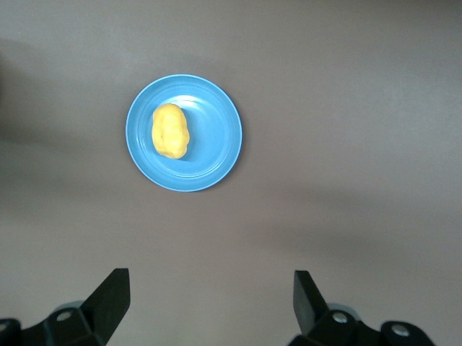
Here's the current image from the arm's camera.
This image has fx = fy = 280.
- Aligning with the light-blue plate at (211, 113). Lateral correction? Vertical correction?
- Left by 2.3 centimetres; up by 12.6 centimetres.
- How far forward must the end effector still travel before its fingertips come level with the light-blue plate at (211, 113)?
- 33.5 centimetres.
